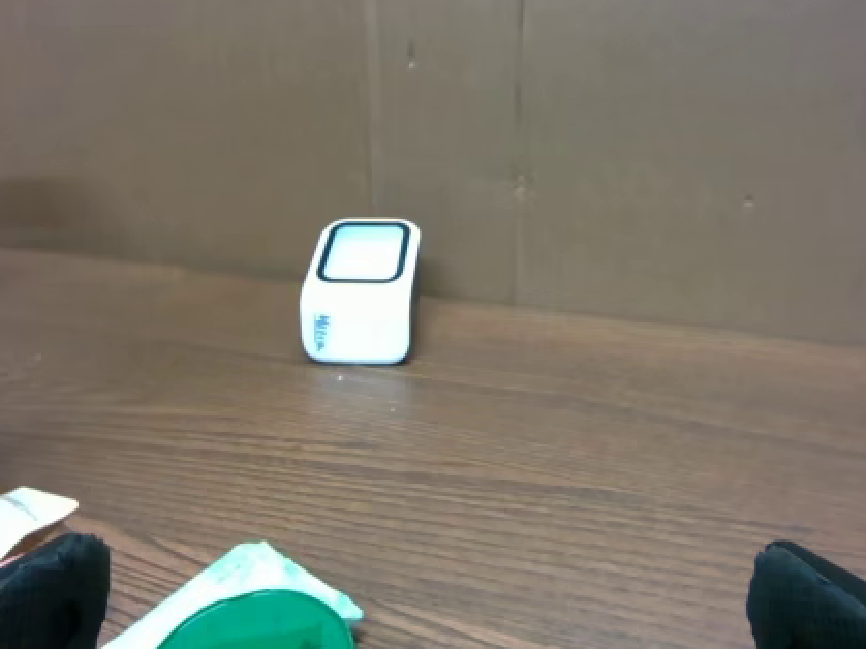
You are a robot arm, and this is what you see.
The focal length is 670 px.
Question: Say how far the tool tip is from the green lid. Answer in millimeters.
Answer: roughly 142 mm

